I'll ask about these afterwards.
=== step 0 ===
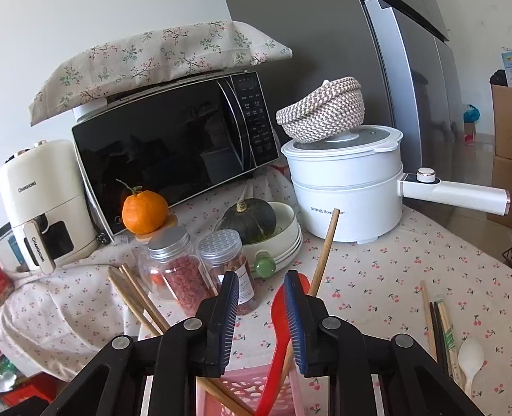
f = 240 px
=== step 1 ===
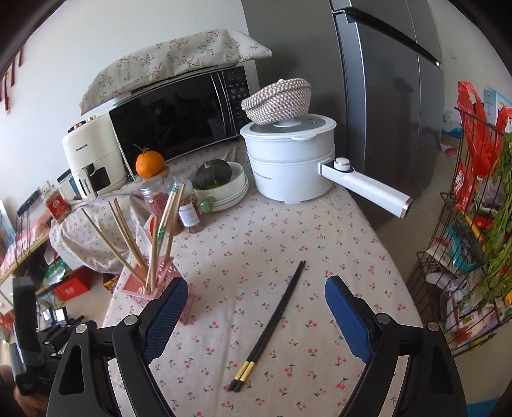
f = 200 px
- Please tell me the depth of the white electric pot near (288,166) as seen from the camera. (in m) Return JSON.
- {"answer_m": 0.401}
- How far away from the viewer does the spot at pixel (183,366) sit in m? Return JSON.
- {"answer_m": 0.228}
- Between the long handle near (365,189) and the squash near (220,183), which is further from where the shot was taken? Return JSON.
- {"answer": "squash"}
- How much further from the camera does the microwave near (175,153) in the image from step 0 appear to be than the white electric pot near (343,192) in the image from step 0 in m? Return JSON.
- {"answer_m": 0.117}
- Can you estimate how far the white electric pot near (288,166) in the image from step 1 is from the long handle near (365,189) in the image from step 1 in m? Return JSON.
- {"answer_m": 0.165}
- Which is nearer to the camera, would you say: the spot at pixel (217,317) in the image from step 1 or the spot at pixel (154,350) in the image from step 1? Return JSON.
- {"answer": "spot at pixel (154,350) in the image from step 1"}
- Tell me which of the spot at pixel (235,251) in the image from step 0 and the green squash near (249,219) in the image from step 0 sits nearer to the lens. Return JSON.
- {"answer": "spot at pixel (235,251) in the image from step 0"}
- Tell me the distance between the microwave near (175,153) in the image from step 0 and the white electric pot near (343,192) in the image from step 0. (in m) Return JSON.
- {"answer_m": 0.341}
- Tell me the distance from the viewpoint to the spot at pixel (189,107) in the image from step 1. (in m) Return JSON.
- {"answer_m": 0.495}
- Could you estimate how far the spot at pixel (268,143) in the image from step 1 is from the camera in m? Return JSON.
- {"answer_m": 0.379}
